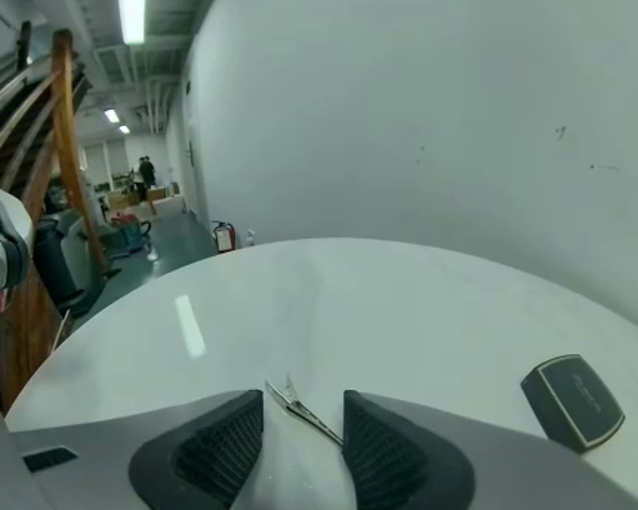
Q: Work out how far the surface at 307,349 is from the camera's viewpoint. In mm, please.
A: ~152 mm
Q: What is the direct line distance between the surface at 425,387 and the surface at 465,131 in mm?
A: ~428 mm
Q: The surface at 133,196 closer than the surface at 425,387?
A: no
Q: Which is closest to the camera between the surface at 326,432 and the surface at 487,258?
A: the surface at 326,432
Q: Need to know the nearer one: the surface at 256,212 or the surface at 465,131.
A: the surface at 465,131
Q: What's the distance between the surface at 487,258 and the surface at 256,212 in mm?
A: ~1075 mm
